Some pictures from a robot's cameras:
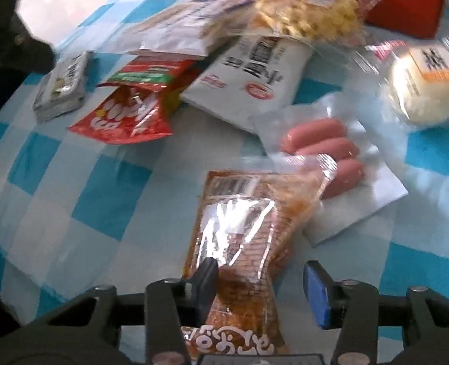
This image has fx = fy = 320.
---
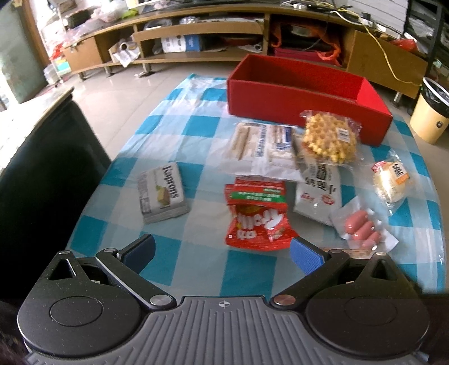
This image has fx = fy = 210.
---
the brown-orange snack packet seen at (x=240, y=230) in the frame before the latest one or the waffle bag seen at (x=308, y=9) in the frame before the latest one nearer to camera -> The closer one is the brown-orange snack packet.
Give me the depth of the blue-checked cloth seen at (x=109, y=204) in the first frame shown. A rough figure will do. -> It's 22 centimetres away.
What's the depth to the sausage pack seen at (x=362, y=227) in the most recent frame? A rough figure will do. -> The depth is 22 centimetres.
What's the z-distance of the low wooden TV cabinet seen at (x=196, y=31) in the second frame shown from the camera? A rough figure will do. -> Somewhere near 78 centimetres.
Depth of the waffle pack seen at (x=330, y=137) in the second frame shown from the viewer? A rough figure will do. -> Looks like 25 centimetres.
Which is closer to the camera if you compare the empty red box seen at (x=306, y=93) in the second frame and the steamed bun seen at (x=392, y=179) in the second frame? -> Closer: the steamed bun
